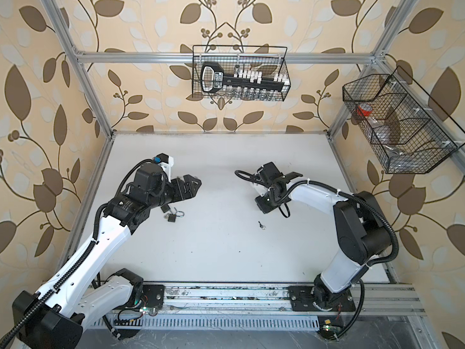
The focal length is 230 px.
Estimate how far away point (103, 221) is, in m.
0.500
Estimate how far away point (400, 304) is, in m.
0.745
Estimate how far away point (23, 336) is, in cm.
41.1
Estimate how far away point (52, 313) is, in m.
0.380
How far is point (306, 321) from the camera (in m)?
0.715
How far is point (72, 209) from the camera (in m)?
0.966
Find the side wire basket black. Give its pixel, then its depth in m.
(408, 133), 0.743 m
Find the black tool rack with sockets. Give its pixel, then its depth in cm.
(246, 84), 84.5 cm
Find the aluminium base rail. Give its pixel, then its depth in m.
(207, 298), 0.761 m
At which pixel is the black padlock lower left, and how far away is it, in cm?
(171, 218), 92.5 cm
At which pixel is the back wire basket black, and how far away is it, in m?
(220, 73), 0.840 m
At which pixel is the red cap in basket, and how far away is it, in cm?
(363, 108), 89.1 cm
